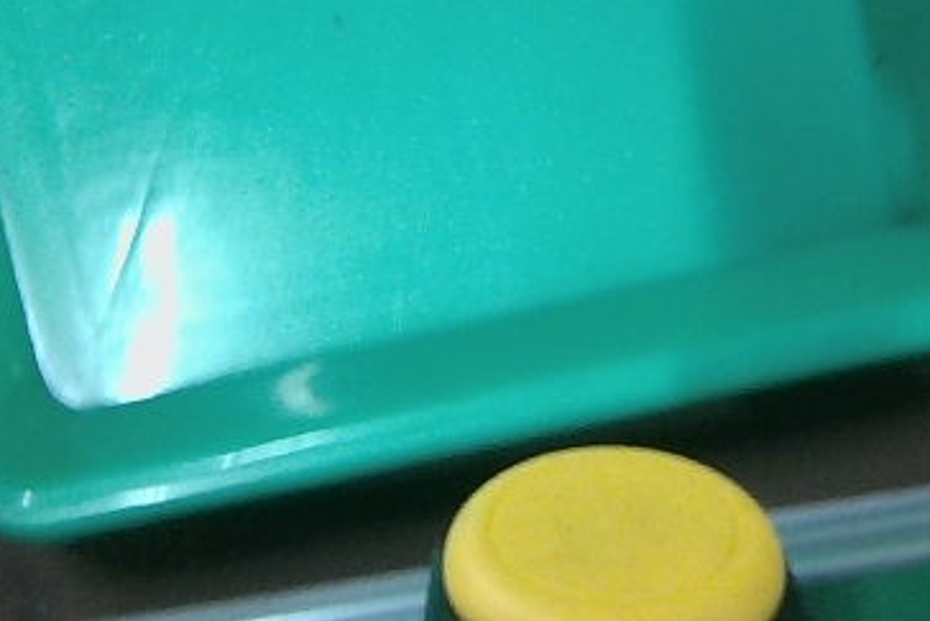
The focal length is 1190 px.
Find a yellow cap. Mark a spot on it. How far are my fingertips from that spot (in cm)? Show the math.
Where the fingertips would meet: pixel (606, 619), depth: about 16.0 cm
Yellow cap: pixel (619, 568), depth: about 13.5 cm
Ahead = object depth - fingertip depth = 13.5 - 16.0 = -2.5 cm
Right of the fingertips: about 0.0 cm
Down from the fingertips: about -1.5 cm
Straight-line distance = sqrt(ahead^2 + right^2 + down^2) = sqrt((-2.5)^2 + 0.0^2 + (-1.5)^2) = 2.9 cm
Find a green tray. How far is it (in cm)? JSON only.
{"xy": [392, 24], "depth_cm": 25.4}
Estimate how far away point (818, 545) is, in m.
0.202
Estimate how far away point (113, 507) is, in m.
0.242
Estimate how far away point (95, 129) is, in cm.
25.8
